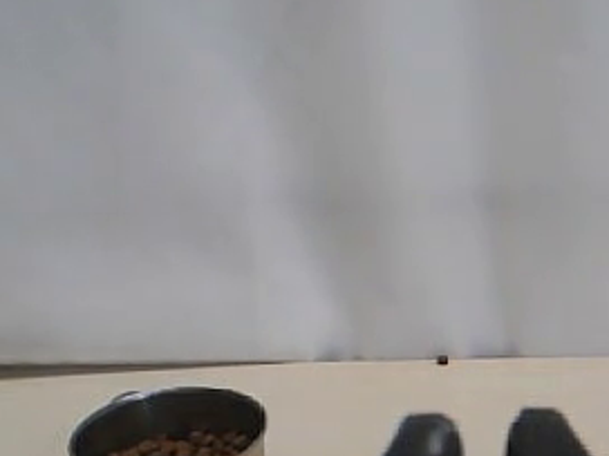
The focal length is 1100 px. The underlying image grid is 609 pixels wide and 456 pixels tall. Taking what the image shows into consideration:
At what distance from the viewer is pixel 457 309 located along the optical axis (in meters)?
0.72

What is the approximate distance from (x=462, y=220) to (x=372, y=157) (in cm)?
7.0

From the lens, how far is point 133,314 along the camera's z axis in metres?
0.73

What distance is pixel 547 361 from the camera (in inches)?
27.98

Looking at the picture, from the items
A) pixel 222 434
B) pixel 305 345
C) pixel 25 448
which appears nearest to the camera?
pixel 222 434

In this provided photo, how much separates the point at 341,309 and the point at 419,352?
6.0 centimetres

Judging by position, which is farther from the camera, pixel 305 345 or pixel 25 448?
pixel 305 345

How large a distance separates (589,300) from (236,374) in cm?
23.6

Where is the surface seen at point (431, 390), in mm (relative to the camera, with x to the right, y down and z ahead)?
(78, 101, 680)

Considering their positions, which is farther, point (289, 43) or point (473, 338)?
point (473, 338)

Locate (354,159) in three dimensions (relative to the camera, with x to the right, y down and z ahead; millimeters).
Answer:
(32, -43, 694)

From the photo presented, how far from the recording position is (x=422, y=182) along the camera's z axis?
2.276 feet

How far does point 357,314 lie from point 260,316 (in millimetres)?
63

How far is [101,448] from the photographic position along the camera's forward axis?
0.50 metres

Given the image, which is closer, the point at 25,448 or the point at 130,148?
the point at 25,448

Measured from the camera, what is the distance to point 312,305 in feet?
2.39

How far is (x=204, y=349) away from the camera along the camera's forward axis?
740mm

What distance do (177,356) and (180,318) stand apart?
2.7 centimetres

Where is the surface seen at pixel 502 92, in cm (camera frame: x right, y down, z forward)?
(12.1, -8.3, 66.8)

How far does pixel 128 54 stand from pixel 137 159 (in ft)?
0.21

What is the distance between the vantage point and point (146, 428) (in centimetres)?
51.7

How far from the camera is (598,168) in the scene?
67.7 centimetres

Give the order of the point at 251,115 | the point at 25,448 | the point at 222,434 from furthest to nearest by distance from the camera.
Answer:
the point at 251,115, the point at 25,448, the point at 222,434
